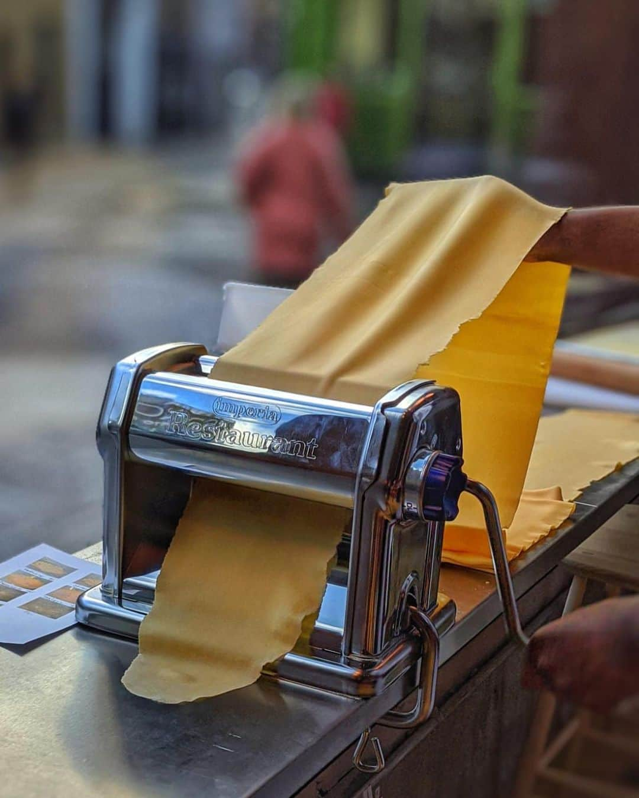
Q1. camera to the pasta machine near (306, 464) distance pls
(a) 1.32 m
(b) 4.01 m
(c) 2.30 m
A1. (a)

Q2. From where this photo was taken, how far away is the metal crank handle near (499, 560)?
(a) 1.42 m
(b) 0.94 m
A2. (a)

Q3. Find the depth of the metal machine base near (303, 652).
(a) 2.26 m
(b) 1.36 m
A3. (b)

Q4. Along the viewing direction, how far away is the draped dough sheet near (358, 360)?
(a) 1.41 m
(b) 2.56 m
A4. (a)

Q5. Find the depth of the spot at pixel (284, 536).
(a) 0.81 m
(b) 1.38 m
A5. (b)

